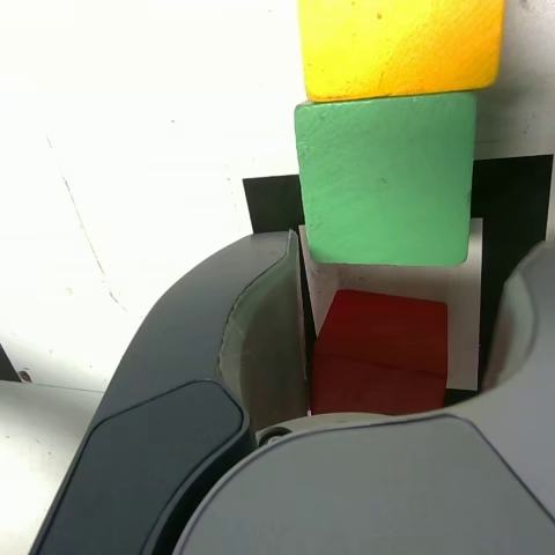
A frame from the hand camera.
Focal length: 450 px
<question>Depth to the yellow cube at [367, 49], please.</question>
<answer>~9 centimetres</answer>
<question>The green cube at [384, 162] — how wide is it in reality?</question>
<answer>~4 centimetres</answer>
